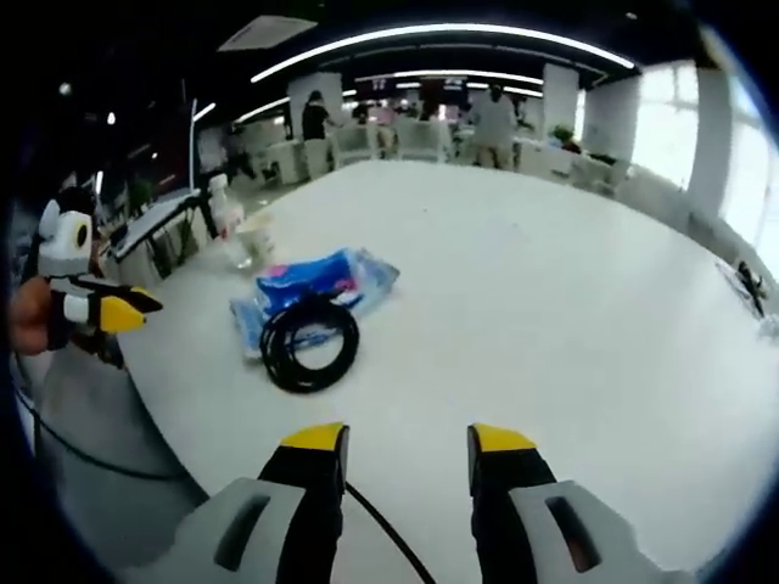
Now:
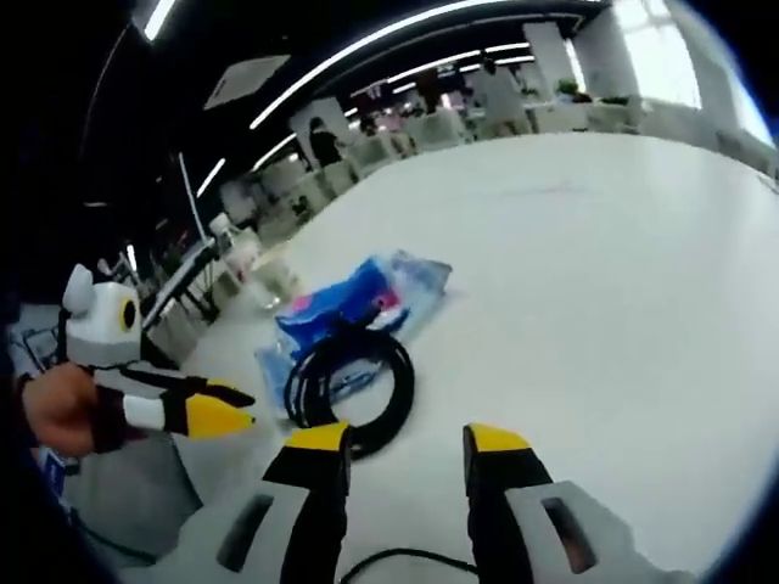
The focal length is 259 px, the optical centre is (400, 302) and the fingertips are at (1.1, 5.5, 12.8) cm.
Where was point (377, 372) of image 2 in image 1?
[331, 335]
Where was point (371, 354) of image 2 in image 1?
[329, 321]
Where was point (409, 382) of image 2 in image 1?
[354, 345]
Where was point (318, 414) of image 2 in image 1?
[281, 358]
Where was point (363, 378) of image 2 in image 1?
[320, 338]
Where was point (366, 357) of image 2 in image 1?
[325, 322]
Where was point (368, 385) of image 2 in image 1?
[323, 342]
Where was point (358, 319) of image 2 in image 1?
[324, 293]
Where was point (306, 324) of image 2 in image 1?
[281, 288]
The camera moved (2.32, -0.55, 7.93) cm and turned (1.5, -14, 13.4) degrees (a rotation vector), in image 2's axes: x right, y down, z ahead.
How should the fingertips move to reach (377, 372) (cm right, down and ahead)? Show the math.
Match in image 1: (331, 335)
Lens distortion: small
With the camera's turn undone = (331, 335) rotated by (-1.5, 14, -13.4) degrees = (405, 348)
Parallax in x = 405 − 377 = 28 px
Pixels from centre = 405 − 400 = 5 px
Depth = (focal length × move right − pixels from centre × move ahead) ÷ parallax = (259 × 2.32 − 5 × 7.93) ÷ 28 = (600.88 − 39.65) ÷ 28 = 561.23 ÷ 28 = 20.0 cm
Right of the camera ≈ -1.8 cm
Down from the camera ≈ 5.6 cm
From the fingertips = (right, down, depth) − fingertips = (-1.8, 5.6, 20.0) − (1.1, 5.5, 12.8) = (-2.9, 0.1, 7.2) cm
Is that point where the fingertips would close? no
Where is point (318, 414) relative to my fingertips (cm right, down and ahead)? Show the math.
Match in image 1: (281, 358)
Lens distortion: small
With the camera's turn undone = (281, 358) rotated by (-1.5, 14, -13.4) degrees = (366, 378)
Parallax in x = 366 − 318 = 48 px
Pixels from centre = 366 − 400 = -34 px
Depth = (focal length × move right − pixels from centre × move ahead) ÷ parallax = (259 × 2.32 − (-34) × 7.93) ÷ 48 = (600.88 − (-269.62)) ÷ 48 = 870.5 ÷ 48 = 18.1 cm
Right of the camera ≈ -6.4 cm
Down from the camera ≈ 8.7 cm
From the fingertips = (right, down, depth) − fingertips = (-6.4, 8.7, 18.1) − (1.1, 5.5, 12.8) = (-7.5, 3.2, 5.3) cm
Is that point where the fingertips would close? no
